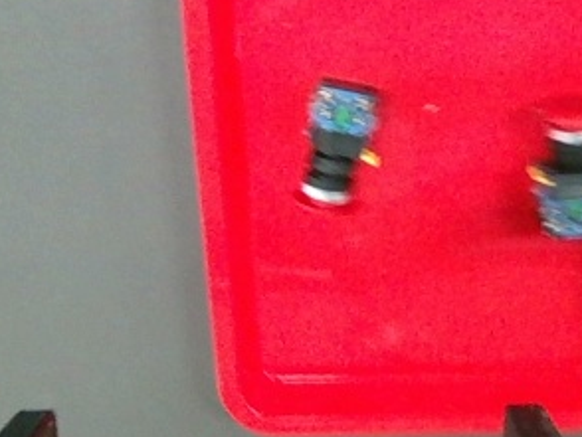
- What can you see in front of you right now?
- A red tray on a grey surface holds two small dark devices with blue circuit boards, one of them cut off at the right edge, and the dark tips of a gripper show at the bottom.
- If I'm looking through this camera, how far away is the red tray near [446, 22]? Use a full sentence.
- The picture puts the red tray near [446, 22] at a depth of 0.426 metres.
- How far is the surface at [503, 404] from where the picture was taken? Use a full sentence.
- The camera sees the surface at [503, 404] at a depth of 0.506 metres.
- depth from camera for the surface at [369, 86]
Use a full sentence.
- The surface at [369, 86] lies at roughly 0.440 metres from the camera.
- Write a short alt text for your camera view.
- Two small electronic parts lying in a red tray, seen from above.
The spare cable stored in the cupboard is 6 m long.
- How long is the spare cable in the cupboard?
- The spare cable is 6 m long.
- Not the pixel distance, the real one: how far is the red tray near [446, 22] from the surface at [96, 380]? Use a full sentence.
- In the real scene, the red tray near [446, 22] and the surface at [96, 380] are separated by 0.328 metres, point to point.
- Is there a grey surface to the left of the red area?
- Yes, there is.
